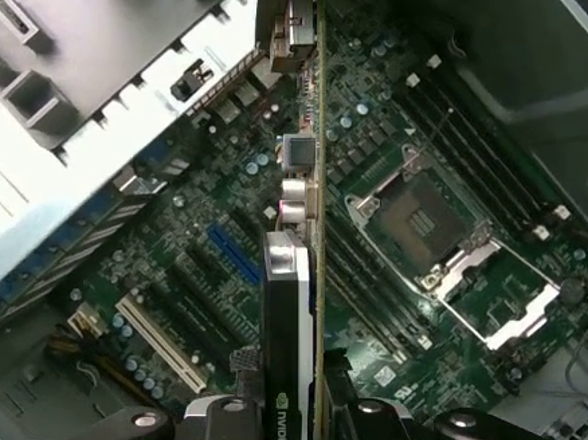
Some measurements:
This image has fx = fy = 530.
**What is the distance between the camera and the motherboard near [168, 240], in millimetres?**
379

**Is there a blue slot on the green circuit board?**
Yes, there is a blue slot on the green board.

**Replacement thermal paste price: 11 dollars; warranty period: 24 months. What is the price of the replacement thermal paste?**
The replacement thermal paste costs 11 dollars.

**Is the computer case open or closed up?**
Open, with the inside exposed

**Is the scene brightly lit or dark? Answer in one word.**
Bright

